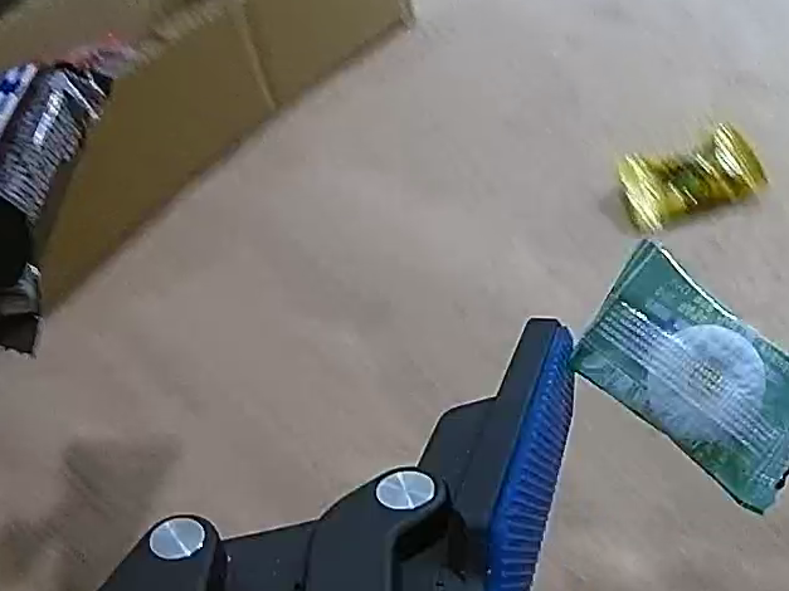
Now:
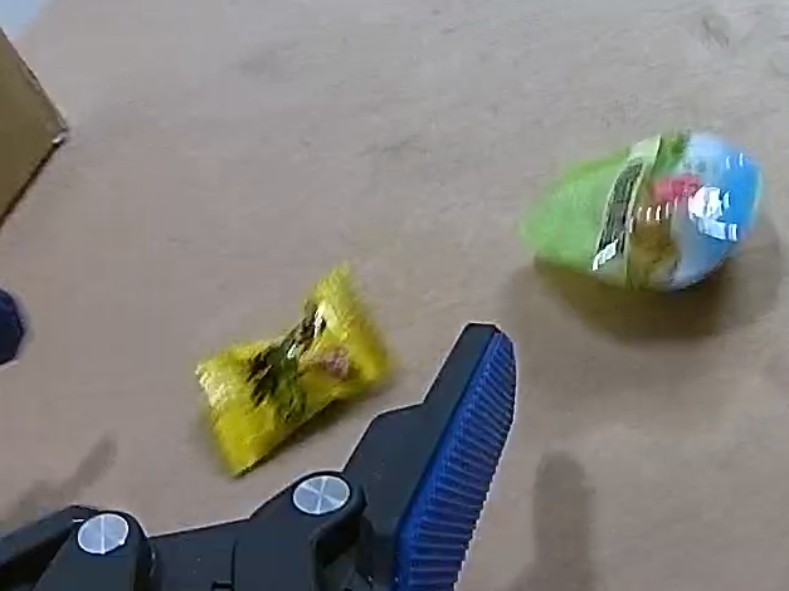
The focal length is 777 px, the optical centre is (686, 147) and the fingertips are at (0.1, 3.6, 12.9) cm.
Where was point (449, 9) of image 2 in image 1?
[760, 10]
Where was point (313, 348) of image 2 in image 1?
[714, 161]
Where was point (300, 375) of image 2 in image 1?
[703, 176]
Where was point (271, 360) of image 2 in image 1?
[677, 163]
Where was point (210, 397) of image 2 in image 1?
[629, 180]
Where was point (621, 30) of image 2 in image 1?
out of view
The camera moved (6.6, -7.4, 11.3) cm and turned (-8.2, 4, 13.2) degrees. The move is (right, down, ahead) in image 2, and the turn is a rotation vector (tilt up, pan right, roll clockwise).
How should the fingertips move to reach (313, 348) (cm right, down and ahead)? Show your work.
Same point in image 1: (714, 161)
Lens distortion: too large to triangulate
Depth: about 14.6 cm
Right of the camera: about -7.8 cm
Down from the camera: about 4.3 cm
From the fingertips = (right, down, depth) - fingertips = (-7.8, 4.3, 14.6) - (0.1, 3.6, 12.9) = (-7.9, 0.7, 1.7) cm
Is that point where the fingertips would close? no
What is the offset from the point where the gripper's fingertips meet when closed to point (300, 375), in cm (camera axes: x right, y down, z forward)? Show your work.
Same point in image 1: (703, 176)
Lens distortion: too large to triangulate
Depth: about 14.3 cm
Right of the camera: about -8.1 cm
Down from the camera: about 4.8 cm
From the fingertips = (right, down, depth) - fingertips = (-8.1, 4.8, 14.3) - (0.1, 3.6, 12.9) = (-8.2, 1.2, 1.4) cm
Is that point where the fingertips would close? no
